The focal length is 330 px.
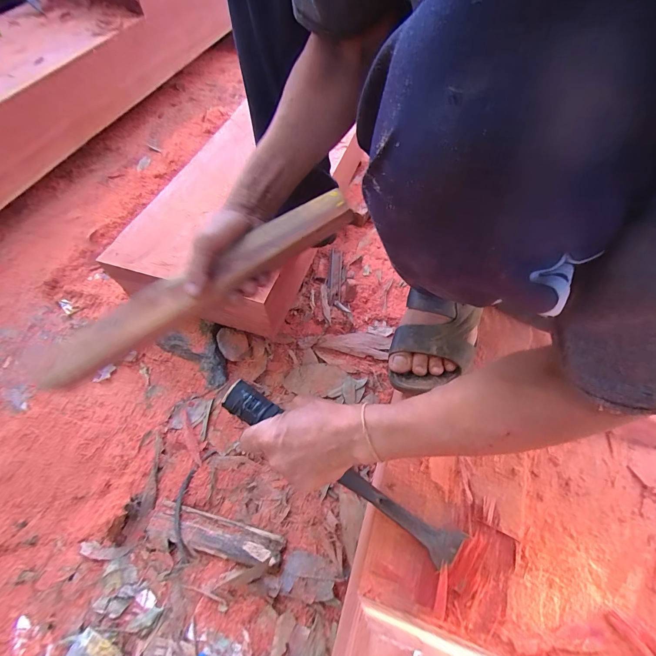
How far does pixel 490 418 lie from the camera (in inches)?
10.53

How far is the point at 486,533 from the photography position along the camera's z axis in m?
0.354

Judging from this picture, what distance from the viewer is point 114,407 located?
2.091 ft

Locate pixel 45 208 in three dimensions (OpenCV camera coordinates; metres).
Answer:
(-0.685, -0.290, 0.799)

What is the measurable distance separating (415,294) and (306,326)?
0.338 metres

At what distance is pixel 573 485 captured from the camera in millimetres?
379

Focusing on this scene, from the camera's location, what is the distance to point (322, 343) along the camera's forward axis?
734mm

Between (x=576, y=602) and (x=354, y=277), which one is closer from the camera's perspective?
(x=576, y=602)

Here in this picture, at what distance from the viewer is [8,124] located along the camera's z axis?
641 millimetres

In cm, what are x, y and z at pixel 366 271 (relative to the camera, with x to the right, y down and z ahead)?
(9.4, -13.9, 81.0)

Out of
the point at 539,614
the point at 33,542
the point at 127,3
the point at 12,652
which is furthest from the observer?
the point at 127,3

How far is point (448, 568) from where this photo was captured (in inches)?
12.88

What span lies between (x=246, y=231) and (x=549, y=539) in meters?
0.469

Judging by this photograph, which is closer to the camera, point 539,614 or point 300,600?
point 539,614

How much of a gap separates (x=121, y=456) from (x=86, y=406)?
12.5 cm

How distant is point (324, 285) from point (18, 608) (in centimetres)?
75.5

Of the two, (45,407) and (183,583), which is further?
(45,407)

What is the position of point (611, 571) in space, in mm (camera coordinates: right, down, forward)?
(291, 250, 338)

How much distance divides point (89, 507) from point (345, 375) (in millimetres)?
508

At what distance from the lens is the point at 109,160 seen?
35.28 inches

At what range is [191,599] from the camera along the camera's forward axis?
19.64 inches

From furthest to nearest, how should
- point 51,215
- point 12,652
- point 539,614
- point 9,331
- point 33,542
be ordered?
point 51,215, point 9,331, point 33,542, point 12,652, point 539,614

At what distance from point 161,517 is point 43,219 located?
73.0 cm
